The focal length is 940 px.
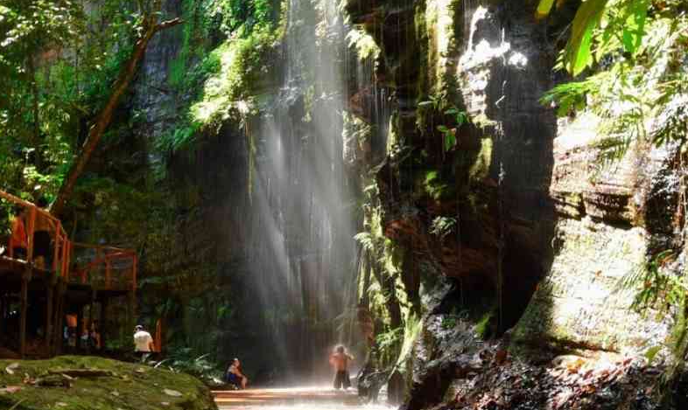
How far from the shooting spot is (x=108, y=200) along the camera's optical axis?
101 feet

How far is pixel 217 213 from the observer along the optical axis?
33.2m

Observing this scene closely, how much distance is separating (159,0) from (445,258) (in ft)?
32.2

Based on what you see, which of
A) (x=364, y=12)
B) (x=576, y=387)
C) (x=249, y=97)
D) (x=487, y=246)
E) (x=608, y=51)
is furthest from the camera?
(x=249, y=97)

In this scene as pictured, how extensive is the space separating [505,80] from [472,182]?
5.83 feet

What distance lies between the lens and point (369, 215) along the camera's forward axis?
24965 millimetres

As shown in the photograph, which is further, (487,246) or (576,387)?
(487,246)

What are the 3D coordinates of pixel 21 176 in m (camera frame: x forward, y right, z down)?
(24.26, -8.40, -0.75)

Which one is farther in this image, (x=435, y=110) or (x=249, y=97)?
(x=249, y=97)

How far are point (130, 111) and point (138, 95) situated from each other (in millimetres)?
752

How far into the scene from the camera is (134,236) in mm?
33078

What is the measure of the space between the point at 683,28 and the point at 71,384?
6612 mm

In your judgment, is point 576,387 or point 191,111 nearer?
point 576,387

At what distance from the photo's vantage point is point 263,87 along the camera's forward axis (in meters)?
31.0

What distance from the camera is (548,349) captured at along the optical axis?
506 inches

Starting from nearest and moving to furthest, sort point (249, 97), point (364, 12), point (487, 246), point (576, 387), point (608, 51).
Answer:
point (608, 51)
point (576, 387)
point (487, 246)
point (364, 12)
point (249, 97)

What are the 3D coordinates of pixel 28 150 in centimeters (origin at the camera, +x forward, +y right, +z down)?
(2412, -817, -141)

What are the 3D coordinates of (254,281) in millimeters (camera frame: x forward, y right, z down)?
(33260, -3179, 2726)

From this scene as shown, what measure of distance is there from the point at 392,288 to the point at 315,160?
1105 centimetres

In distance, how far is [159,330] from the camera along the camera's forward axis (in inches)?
1129

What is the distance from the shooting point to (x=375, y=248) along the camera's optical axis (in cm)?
2323

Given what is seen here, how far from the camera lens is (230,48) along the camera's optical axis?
31.5 m

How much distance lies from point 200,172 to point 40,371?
82.7 feet
